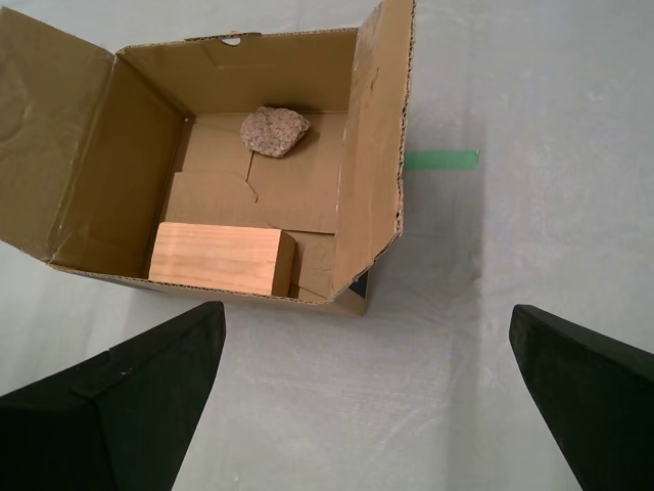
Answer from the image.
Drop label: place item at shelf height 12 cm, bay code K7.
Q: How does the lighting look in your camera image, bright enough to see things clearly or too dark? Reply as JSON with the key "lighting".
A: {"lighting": "bright enough"}
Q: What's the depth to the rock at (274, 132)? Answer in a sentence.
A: The depth of the rock at (274, 132) is 38.1 cm.
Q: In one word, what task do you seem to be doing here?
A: Packing
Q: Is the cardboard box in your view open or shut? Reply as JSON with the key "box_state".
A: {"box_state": "open"}
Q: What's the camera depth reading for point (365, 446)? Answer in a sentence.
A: Looking through the camera, point (365, 446) is about 31.2 cm away.
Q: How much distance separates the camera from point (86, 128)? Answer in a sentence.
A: The range from the camera to point (86, 128) is 32.9 cm.
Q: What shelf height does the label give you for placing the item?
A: The label gives a shelf height of 12 cm.
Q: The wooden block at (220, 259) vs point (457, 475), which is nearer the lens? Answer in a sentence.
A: When the wooden block at (220, 259) and point (457, 475) are compared by distance to the camera, the closer is point (457, 475).
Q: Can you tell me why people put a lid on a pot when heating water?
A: A lid keeps the heat in, so the water boils faster.
